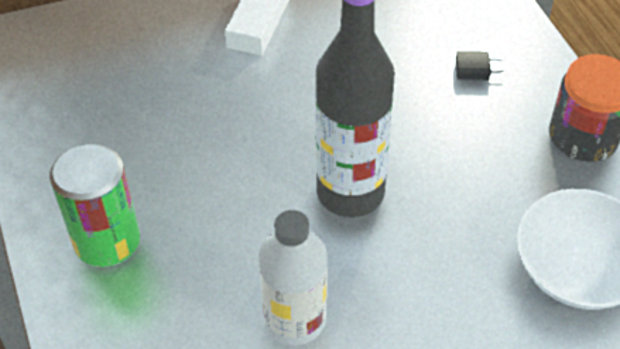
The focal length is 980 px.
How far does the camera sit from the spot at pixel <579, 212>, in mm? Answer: Looks like 1033 mm.
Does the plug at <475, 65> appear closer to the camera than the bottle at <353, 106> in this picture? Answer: no
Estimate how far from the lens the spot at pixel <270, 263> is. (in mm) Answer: It's 877 mm away.
